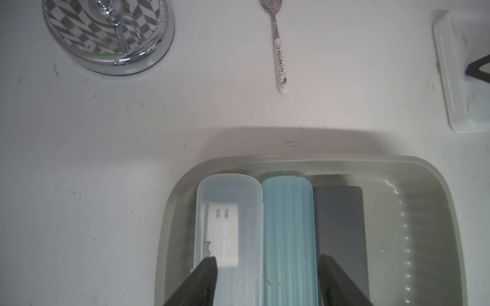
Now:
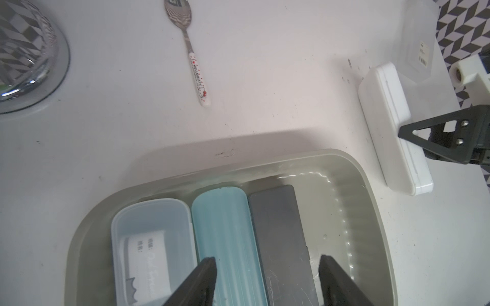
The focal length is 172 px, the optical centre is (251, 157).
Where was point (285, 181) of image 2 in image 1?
[351, 182]
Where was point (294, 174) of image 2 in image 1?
[360, 177]
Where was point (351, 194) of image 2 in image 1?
[424, 211]
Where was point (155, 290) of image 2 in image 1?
[225, 258]
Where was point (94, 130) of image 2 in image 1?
[182, 102]
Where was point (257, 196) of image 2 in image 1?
[323, 192]
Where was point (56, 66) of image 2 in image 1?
[161, 40]
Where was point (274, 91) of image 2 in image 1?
[350, 88]
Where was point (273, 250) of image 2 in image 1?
[332, 249]
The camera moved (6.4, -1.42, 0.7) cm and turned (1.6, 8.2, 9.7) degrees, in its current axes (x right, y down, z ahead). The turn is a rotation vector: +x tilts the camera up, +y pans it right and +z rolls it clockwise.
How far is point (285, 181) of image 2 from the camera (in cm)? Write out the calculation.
Same point in image 1: (351, 182)
Lens distortion: small
Corrected for the turn = (351, 182) rotated by (-1.6, -8.2, -9.7) degrees = (324, 171)
Shift in x = 324 − 285 = 39 px
Pixels from centre = 324 − 251 = 73 px
Depth = (focal length × move right − pixels from centre × move ahead) / shift = (172 × 6.4 − 73 × 0.7) / 39 = (1100.8 − 51.1) / 39 = 1049.7 / 39 = 26.9 cm
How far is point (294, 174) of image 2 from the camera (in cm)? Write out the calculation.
Same point in image 1: (360, 177)
Lens distortion: small
Corrected for the turn = (360, 177) rotated by (-1.6, -8.2, -9.7) degrees = (330, 165)
Shift in x = 330 − 294 = 36 px
Pixels from centre = 330 − 251 = 79 px
Depth = (focal length × move right − pixels from centre × move ahead) / shift = (172 × 6.4 − 79 × 0.7) / 36 = (1100.8 − 55.3) / 36 = 1045.5 / 36 = 29.0 cm
